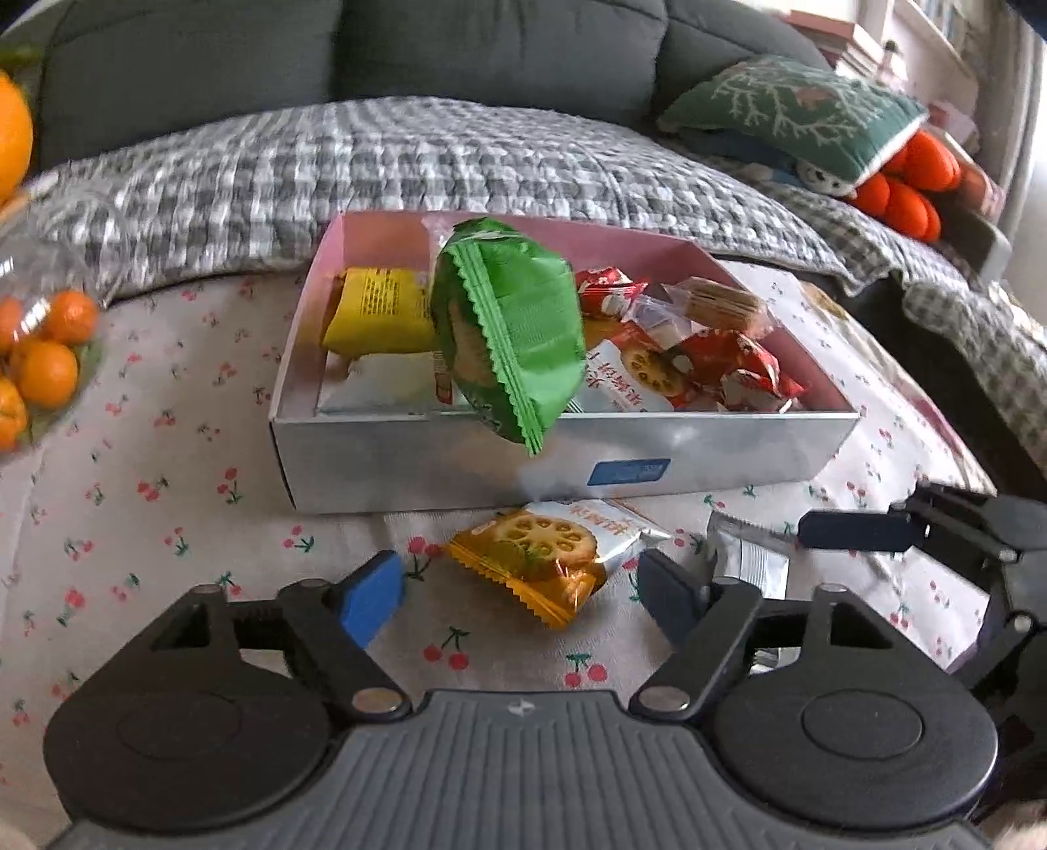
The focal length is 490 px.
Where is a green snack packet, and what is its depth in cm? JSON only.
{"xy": [507, 317], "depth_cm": 12.0}
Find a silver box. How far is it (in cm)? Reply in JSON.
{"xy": [365, 461], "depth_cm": 15.6}
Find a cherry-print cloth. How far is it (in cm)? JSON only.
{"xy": [158, 491], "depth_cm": 17.0}
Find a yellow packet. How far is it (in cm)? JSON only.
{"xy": [383, 305], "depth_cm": 23.5}
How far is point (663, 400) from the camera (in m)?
0.207
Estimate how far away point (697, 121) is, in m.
0.681
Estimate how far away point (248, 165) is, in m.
0.273
